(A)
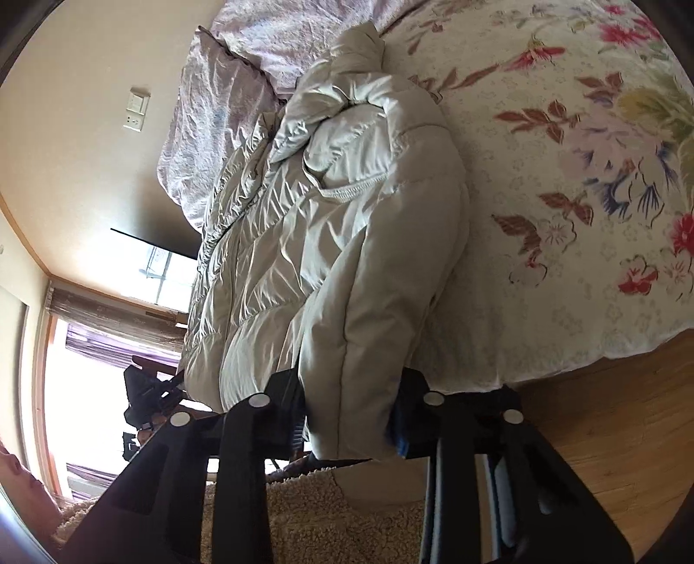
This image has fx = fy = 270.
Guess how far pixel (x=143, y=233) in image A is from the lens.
Looks like 1038 millimeters.
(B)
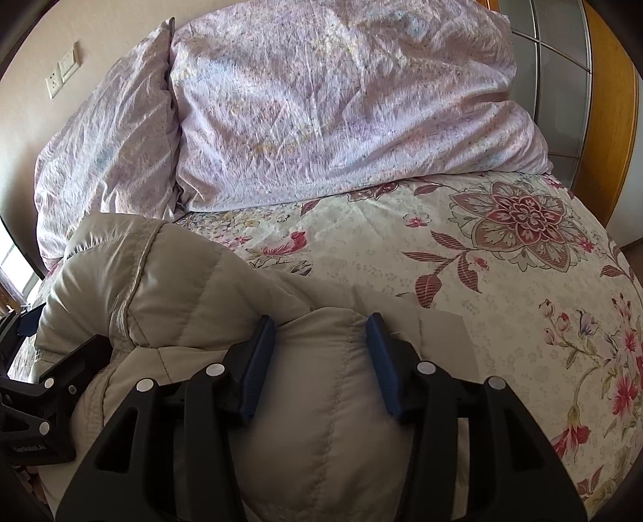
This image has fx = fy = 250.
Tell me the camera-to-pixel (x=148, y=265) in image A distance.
Estimated at 2777 millimeters.
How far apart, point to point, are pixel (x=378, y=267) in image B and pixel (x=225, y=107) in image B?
Somewhere around 266 millimeters.
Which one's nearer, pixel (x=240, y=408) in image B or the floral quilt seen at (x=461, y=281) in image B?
The nearer one is pixel (x=240, y=408) in image B.
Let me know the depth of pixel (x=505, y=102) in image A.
I'd estimate 114 millimeters.
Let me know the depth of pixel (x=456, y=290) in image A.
The camera is 119 millimeters from pixel (x=456, y=290) in image A.
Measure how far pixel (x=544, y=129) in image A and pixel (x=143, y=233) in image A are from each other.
That's roughly 1474 millimeters.
